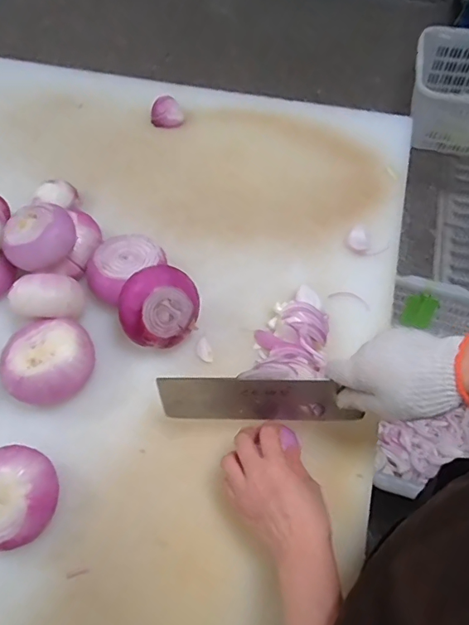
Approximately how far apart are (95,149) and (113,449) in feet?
1.52

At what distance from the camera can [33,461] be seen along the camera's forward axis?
18.65 inches

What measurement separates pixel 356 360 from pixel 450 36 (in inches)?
69.12

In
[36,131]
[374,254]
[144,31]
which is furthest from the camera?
[144,31]

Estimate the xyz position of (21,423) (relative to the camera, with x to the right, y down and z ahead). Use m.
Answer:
(-0.238, 0.125, 0.525)

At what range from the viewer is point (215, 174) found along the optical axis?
720mm

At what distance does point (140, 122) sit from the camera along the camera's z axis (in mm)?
757

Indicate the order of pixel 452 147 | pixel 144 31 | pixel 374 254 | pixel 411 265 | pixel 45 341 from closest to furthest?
1. pixel 45 341
2. pixel 374 254
3. pixel 411 265
4. pixel 452 147
5. pixel 144 31

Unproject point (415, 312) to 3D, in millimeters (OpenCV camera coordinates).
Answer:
(404, -1, 1047)

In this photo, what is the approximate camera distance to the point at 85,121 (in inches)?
29.62

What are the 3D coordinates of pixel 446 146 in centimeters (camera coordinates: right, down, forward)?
(77.5, -60.8, 171.7)

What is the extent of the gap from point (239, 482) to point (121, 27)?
7.485 ft

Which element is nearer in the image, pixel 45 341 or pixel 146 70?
pixel 45 341

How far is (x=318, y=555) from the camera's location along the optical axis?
379 millimetres

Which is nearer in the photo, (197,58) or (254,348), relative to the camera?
(254,348)

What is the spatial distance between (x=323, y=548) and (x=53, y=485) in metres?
0.27

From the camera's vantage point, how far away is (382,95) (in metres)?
2.02

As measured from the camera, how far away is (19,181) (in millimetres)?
697

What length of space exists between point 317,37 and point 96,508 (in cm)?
205.0

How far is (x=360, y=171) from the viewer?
695 millimetres

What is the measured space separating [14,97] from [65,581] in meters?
0.71

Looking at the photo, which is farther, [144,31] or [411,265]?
[144,31]

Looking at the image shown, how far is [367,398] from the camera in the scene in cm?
41.6
